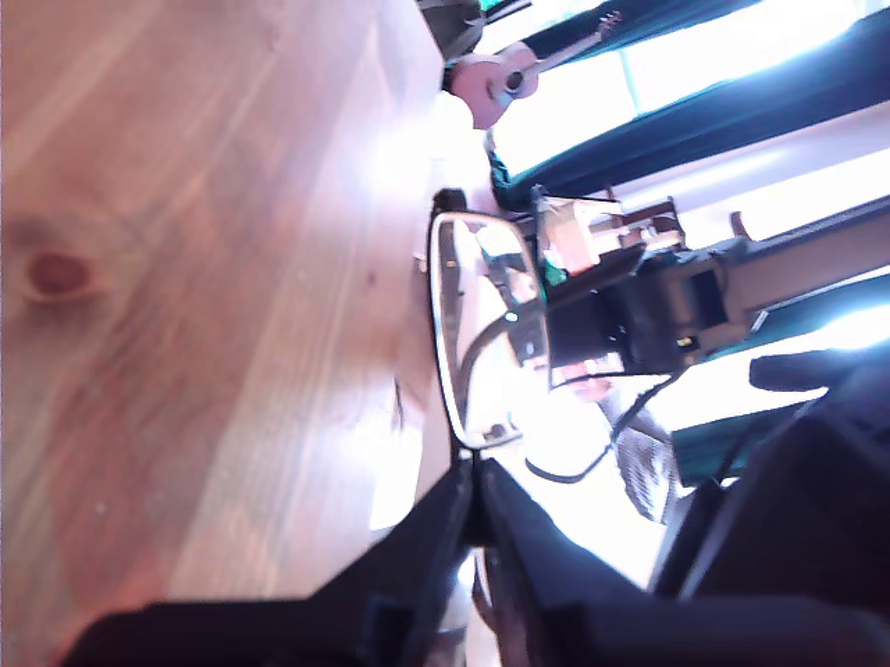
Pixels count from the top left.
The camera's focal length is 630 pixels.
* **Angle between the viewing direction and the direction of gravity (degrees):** 70°
